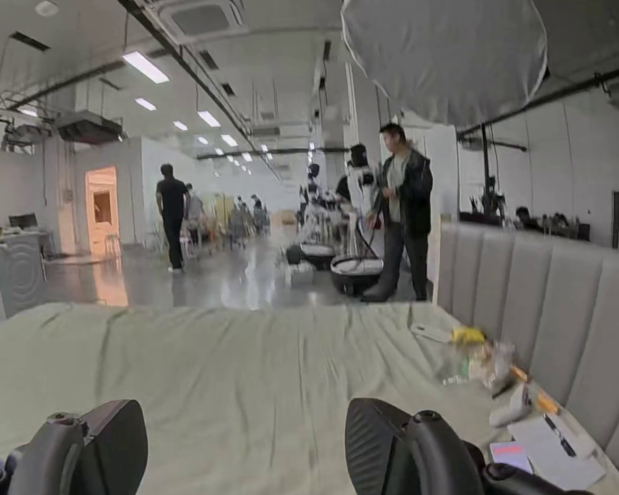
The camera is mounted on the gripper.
<question>What's the distance to pixel (230, 144) from the camera position?
A) 607.1 inches
B) 147.7 inches
C) 1230.9 inches
D) 299.5 inches</question>
<answer>D)</answer>
<question>How much is the distance from pixel (51, 394) to pixel (259, 225)?
A) 1605.4 inches
B) 270.4 inches
C) 489.6 inches
D) 886.5 inches</question>
<answer>B)</answer>
<question>Distance of pixel (428, 97) from the lens?
A) 21.8 inches
B) 99.3 inches
C) 46.6 inches</question>
<answer>C)</answer>
